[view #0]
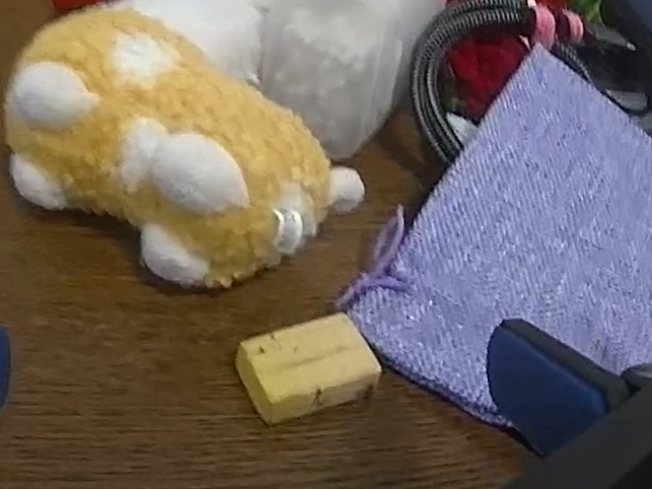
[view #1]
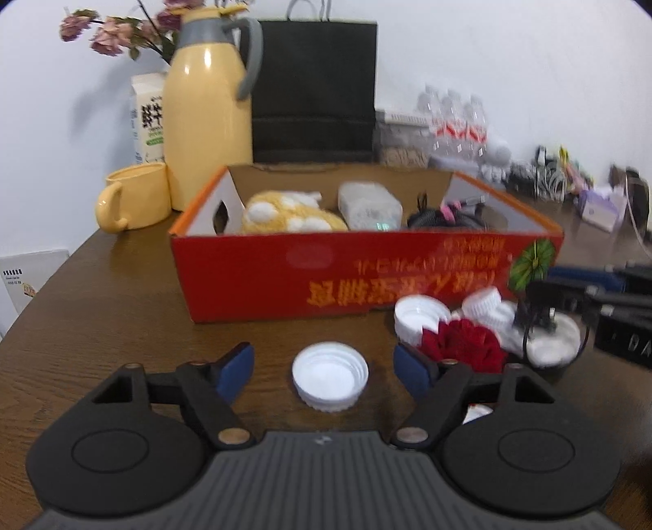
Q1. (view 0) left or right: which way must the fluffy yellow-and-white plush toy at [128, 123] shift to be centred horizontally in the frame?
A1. Right

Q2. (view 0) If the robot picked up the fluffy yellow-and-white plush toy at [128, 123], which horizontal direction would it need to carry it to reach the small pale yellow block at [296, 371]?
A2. Right

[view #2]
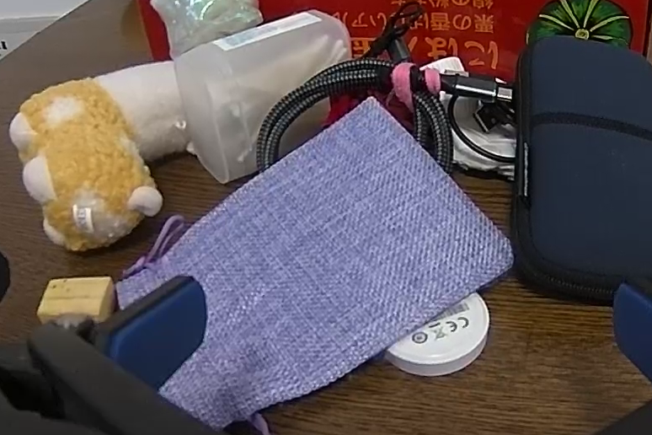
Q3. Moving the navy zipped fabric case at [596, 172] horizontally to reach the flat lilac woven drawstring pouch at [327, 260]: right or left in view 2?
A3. Left

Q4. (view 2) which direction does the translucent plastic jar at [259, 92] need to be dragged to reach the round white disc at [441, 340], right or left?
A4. Right

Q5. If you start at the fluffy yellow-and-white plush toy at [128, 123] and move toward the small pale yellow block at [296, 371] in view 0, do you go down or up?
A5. Down

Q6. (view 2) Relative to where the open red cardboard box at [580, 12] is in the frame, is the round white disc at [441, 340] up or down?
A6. Down

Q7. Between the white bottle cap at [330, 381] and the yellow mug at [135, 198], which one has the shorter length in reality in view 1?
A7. The white bottle cap

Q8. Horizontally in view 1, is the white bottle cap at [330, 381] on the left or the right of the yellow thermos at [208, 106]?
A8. Right

